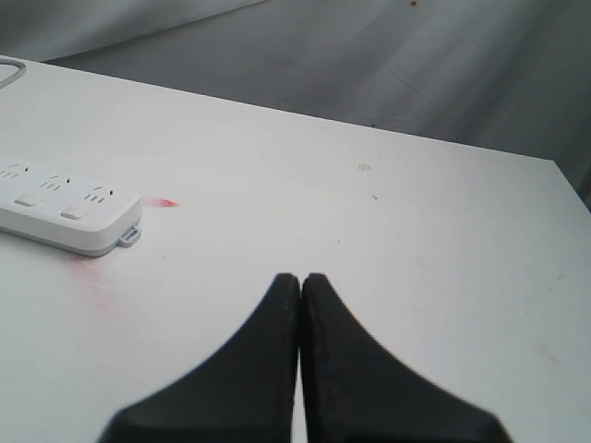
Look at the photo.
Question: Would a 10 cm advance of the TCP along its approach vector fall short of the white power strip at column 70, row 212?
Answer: yep

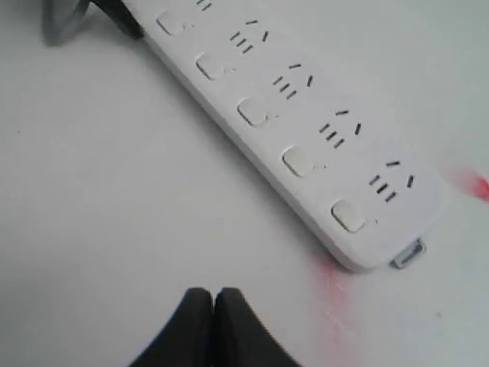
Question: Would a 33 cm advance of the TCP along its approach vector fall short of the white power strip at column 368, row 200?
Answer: nope

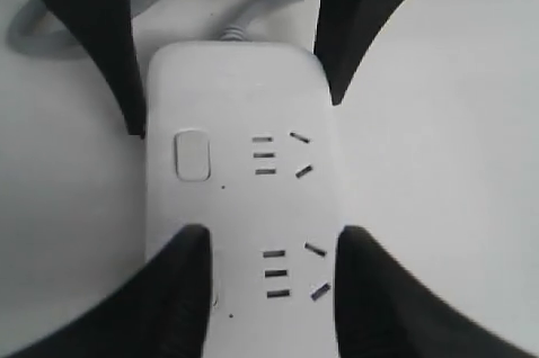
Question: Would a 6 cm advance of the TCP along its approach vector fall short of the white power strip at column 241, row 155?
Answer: yep

